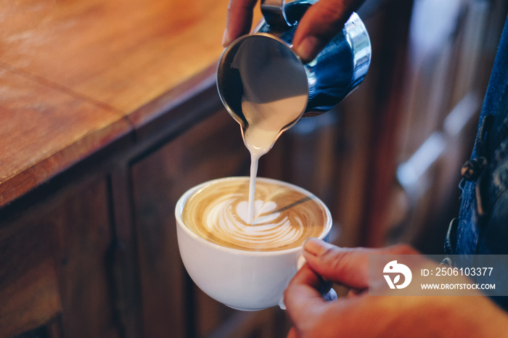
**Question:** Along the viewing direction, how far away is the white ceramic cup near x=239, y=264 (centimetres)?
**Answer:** 50 centimeters

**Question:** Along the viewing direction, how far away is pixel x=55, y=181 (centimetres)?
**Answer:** 53 centimeters

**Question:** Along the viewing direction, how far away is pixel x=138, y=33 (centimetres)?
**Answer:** 73 centimeters

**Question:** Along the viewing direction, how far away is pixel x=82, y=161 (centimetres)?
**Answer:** 55 centimeters

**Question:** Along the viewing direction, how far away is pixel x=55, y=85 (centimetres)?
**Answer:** 62 centimeters

